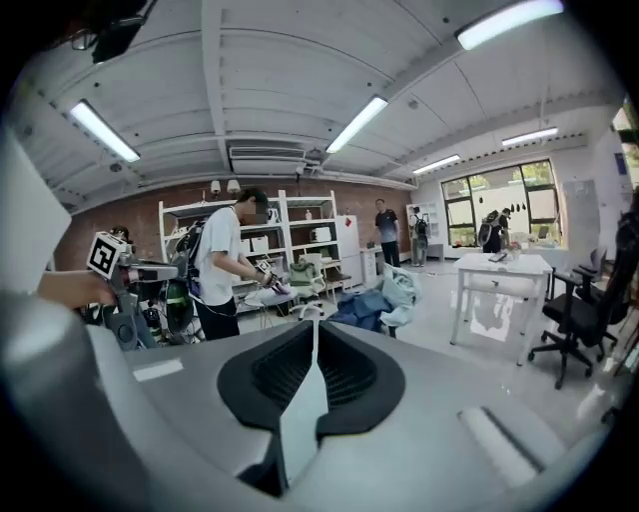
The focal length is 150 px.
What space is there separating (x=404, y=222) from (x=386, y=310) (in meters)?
4.972

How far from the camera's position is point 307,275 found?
2.314 metres

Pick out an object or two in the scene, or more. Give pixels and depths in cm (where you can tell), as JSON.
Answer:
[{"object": "white table", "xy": [498, 267]}, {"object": "white shirt", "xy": [217, 284], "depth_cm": 83.6}]

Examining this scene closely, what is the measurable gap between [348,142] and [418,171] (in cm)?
203.2

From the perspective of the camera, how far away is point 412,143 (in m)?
2.509

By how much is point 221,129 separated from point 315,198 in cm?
187.5

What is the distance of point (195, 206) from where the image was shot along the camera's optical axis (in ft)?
6.122

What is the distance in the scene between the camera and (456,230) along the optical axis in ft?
13.333

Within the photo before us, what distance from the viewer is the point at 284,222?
246.7 centimetres

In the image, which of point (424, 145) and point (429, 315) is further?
point (424, 145)

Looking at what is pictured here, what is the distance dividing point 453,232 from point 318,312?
530.5 cm

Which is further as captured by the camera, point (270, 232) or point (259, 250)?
point (270, 232)

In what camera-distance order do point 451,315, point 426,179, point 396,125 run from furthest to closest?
point 426,179 → point 396,125 → point 451,315

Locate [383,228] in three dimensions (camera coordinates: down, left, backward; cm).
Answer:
(-51.5, -142.9, -311.9)

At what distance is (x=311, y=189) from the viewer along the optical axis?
3.405m

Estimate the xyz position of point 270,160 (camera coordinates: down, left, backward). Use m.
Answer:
(-1.639, 0.866, -2.391)

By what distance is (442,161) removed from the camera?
250.9 cm

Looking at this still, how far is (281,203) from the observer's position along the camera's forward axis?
2434 millimetres
